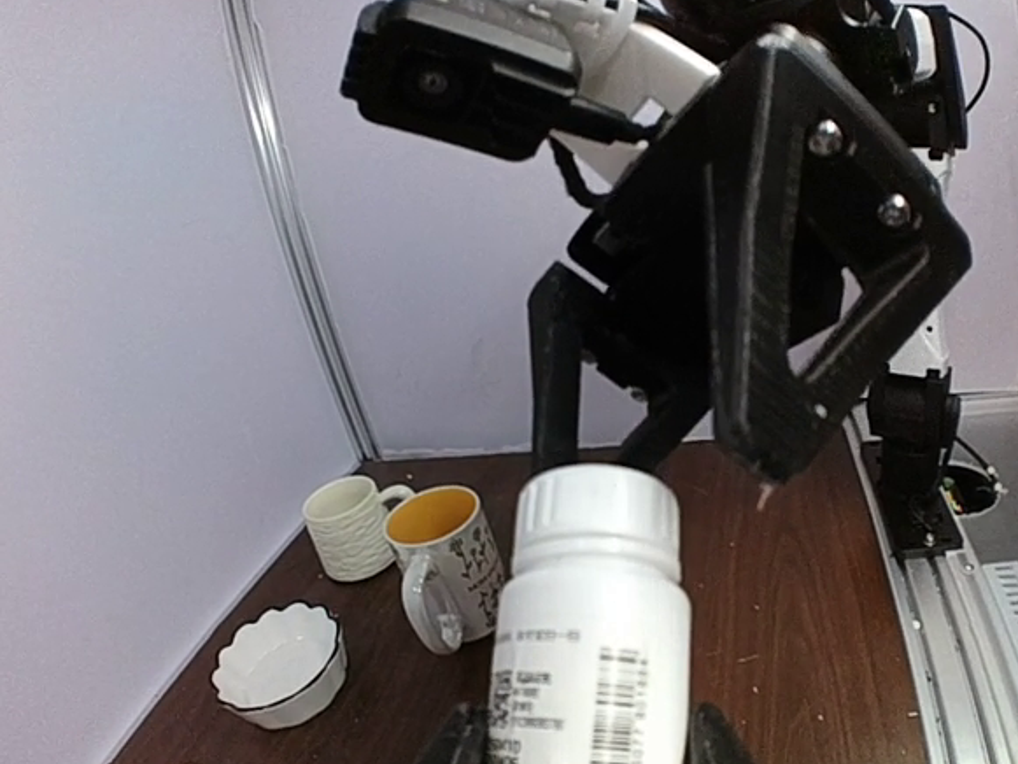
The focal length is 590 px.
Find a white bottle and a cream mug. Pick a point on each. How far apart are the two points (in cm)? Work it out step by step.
White bottle: pixel (589, 670), depth ~ 7.7 cm
Cream mug: pixel (445, 552), depth ~ 45.5 cm
Gap in the image plane ~ 12.4 cm
Depth gap = 45.5 - 7.7 = 37.8 cm
Straight-line distance = sqrt(gap in the image plane**2 + depth gap**2) = sqrt(12.4**2 + 37.8**2) = 39.8 cm
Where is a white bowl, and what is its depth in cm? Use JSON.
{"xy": [277, 675], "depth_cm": 48.1}
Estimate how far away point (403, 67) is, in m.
0.114
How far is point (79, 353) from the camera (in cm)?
46.7
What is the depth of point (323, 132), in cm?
72.0
